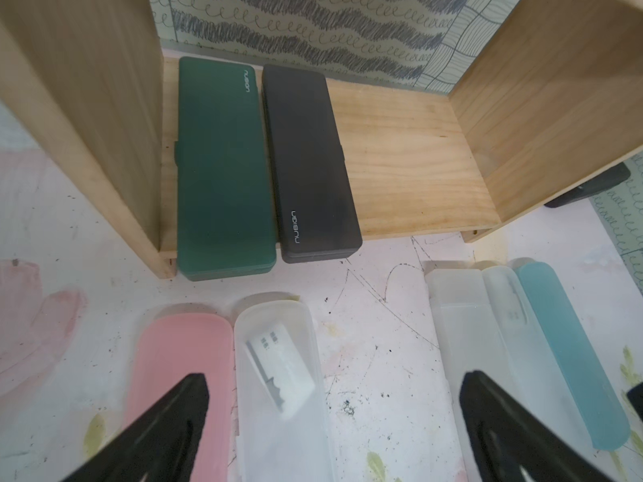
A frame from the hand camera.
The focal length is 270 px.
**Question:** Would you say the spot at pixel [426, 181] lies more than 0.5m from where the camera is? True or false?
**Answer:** False

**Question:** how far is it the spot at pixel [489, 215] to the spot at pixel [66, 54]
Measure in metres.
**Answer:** Estimated: 0.381m.

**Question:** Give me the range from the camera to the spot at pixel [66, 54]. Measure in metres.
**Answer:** Depth: 0.103m.

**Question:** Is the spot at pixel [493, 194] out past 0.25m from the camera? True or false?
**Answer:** True

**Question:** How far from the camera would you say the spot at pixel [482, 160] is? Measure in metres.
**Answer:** About 0.347m.

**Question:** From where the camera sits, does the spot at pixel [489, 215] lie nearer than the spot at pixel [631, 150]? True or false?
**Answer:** False

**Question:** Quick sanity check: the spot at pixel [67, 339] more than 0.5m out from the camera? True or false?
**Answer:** False

